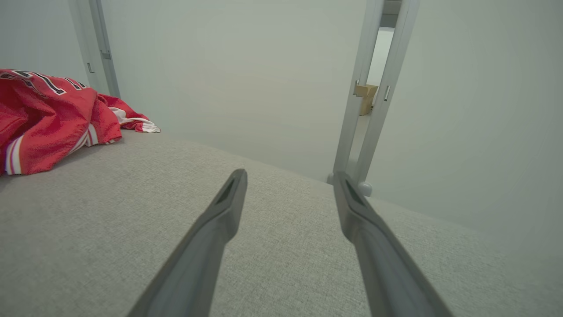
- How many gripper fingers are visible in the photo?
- Two gripper fingers are visible.
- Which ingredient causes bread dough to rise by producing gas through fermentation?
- Yeast causes bread dough to rise through fermentation.
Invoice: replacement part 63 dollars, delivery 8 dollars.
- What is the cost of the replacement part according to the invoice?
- The replacement part costs 63 dollars.
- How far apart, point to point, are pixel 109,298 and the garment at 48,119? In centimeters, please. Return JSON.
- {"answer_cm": 33.0}
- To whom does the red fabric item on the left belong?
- The photo does not show who owns the red fabric item.
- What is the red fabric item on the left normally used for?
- Being worn as clothing.
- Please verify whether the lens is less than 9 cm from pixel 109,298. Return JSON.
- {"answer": false}
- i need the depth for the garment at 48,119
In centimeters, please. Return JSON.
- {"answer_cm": 32.2}
